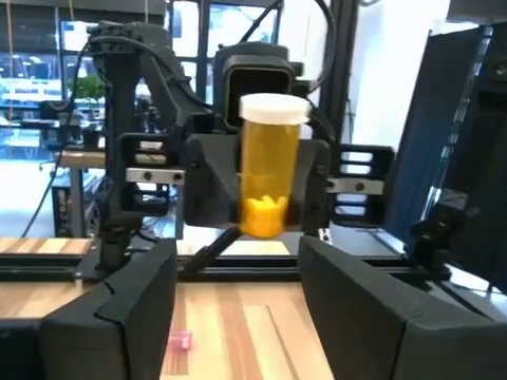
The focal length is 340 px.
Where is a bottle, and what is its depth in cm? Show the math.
Pixel: (270, 162)
Edge pixels: (240, 165), (295, 165)
Size in pixels = 295 - 240 = 55 px
Real size ≈ 2.3 cm
Distance from the camera = focal length · real size / size in pixels = 340 · 2.3 / 55 = 14.2 cm
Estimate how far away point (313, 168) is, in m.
0.204
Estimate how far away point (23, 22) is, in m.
3.566
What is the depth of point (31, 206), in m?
3.349
